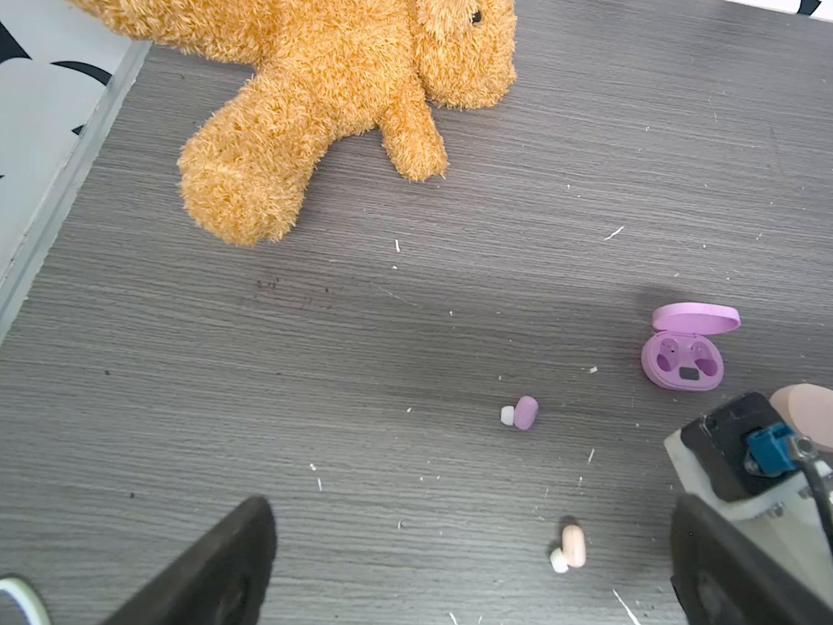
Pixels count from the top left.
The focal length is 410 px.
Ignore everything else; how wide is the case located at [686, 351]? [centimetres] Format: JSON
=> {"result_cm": 5.4}
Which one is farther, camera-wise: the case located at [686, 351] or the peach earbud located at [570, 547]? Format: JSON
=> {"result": "case"}
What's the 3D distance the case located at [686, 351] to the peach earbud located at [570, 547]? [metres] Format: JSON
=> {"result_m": 0.156}
